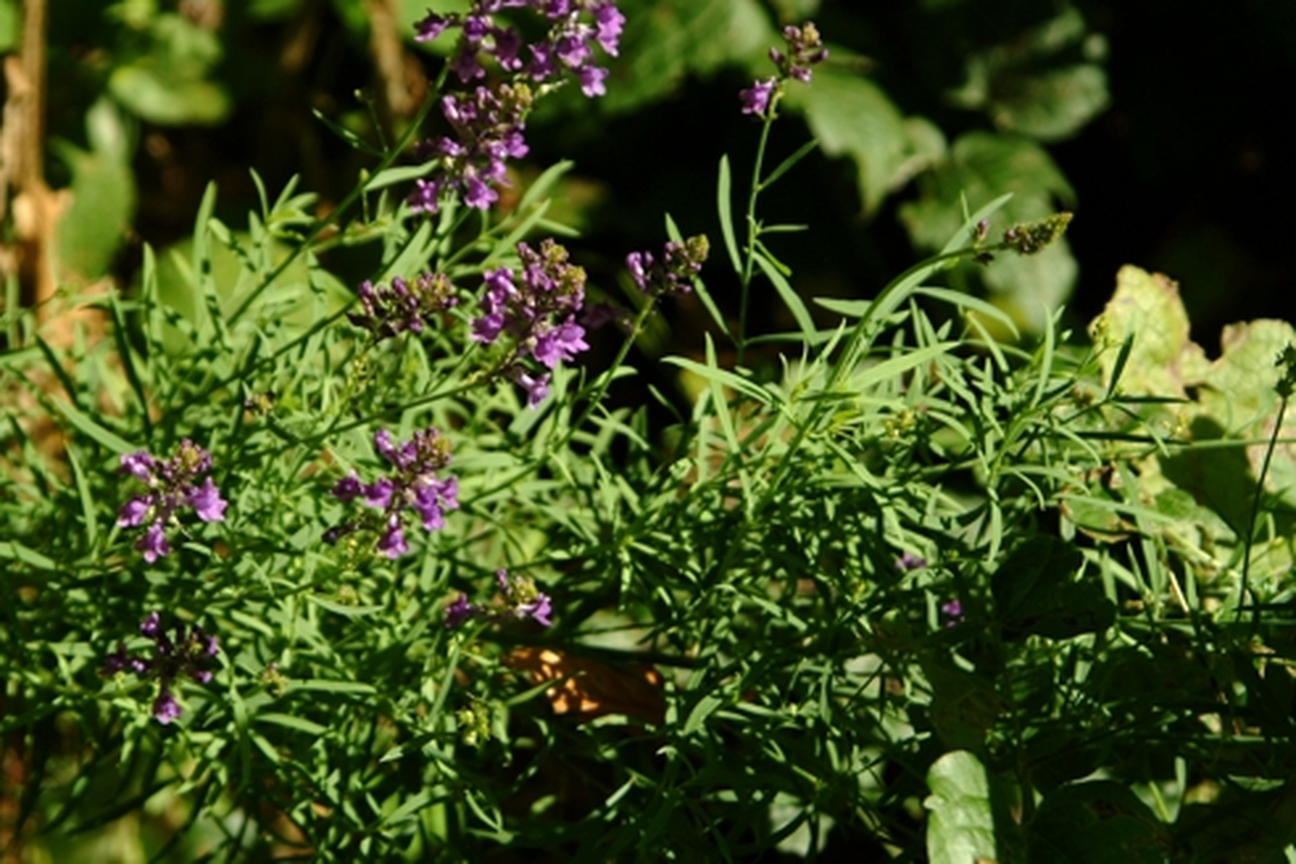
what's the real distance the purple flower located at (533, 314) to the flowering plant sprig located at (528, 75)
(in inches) About 2.3 inches
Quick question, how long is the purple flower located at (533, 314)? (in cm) About 3.6 centimeters
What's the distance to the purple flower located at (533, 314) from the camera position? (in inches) About 21.5 inches
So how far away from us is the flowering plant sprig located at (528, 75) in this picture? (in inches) About 22.4 inches
